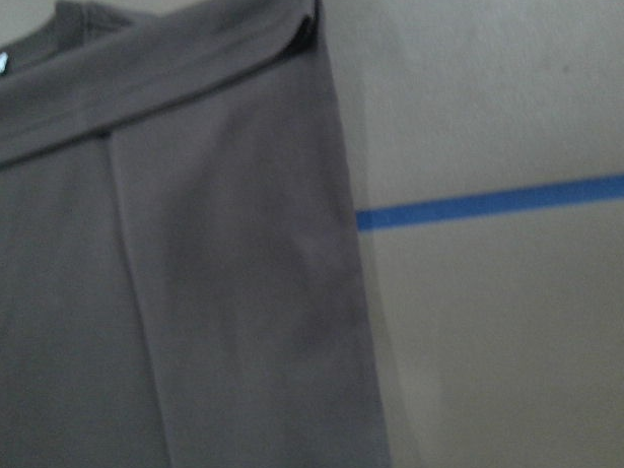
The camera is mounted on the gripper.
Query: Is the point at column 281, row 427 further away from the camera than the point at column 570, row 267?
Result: yes
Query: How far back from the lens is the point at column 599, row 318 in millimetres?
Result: 186 millimetres
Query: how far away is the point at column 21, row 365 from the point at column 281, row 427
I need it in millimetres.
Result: 156 millimetres
